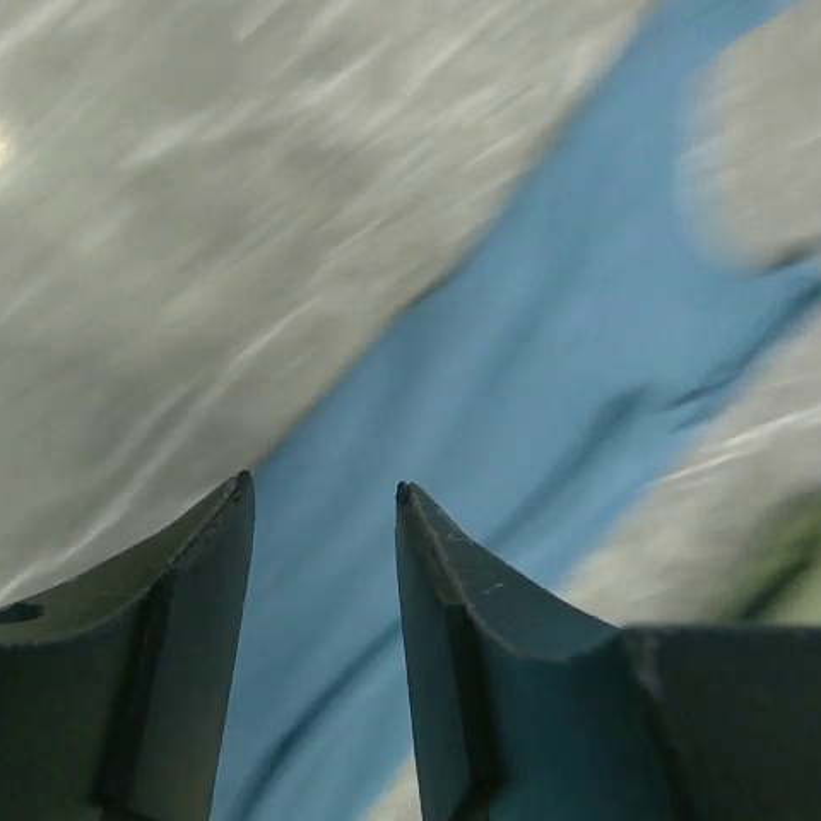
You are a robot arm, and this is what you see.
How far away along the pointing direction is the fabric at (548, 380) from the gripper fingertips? 16.4 centimeters.
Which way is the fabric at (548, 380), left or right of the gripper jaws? Right.
